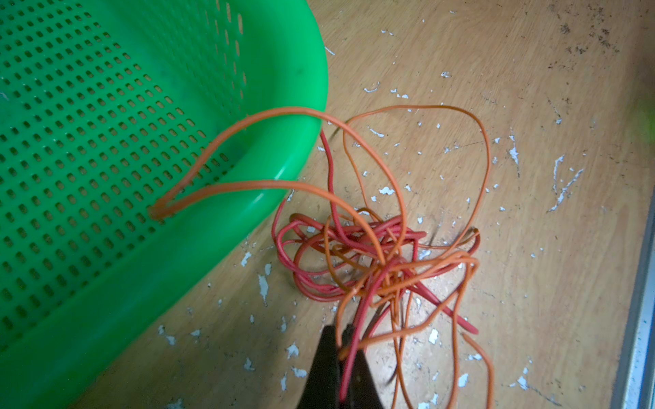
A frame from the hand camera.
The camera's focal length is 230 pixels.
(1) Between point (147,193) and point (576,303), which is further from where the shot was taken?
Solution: Point (576,303)
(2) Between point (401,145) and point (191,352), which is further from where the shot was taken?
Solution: Point (401,145)
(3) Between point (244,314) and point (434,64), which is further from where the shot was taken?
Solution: Point (434,64)
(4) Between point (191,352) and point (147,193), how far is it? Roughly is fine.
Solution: About 4 inches
